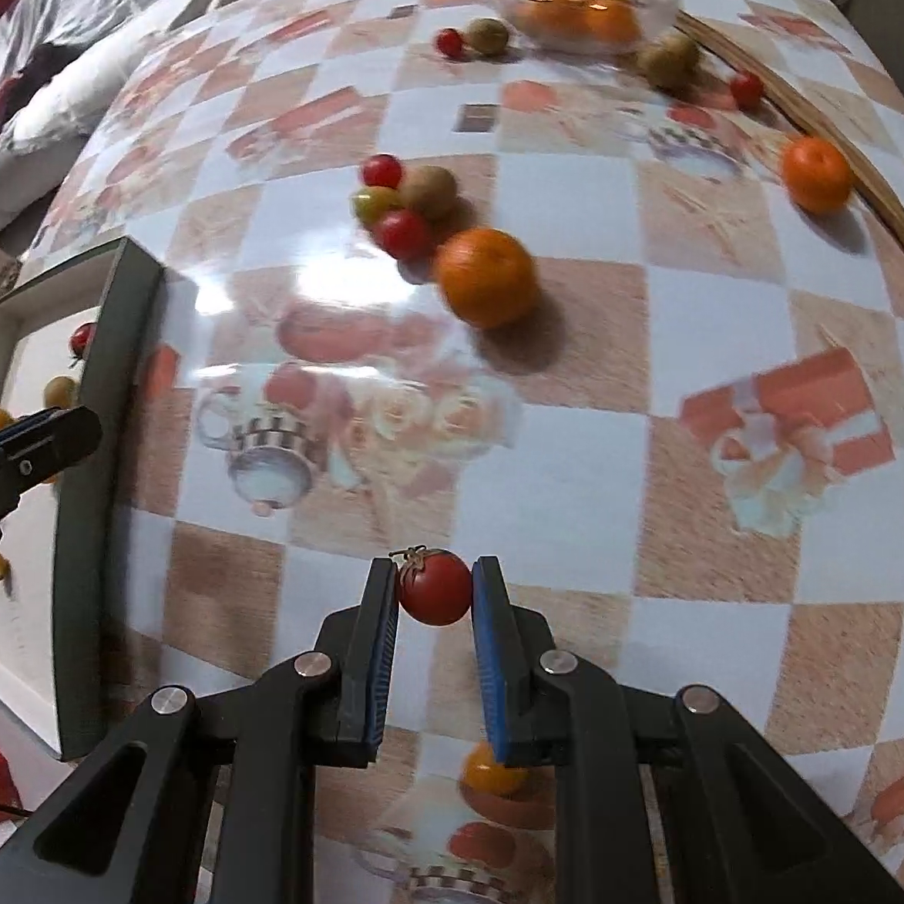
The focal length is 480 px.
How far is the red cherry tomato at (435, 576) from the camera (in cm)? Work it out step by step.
Real span ≈ 2.0 cm
Edges: (429, 625), (439, 549)
Apparent span = sqrt((439 - 429)^2 + (625 - 549)^2) = 77 px
Depth = focal length * real span / apparent span = 480 * 2.0 / 77 = 12.5 cm
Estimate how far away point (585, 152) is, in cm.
18.4
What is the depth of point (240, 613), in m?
0.183
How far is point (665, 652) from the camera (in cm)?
14.1
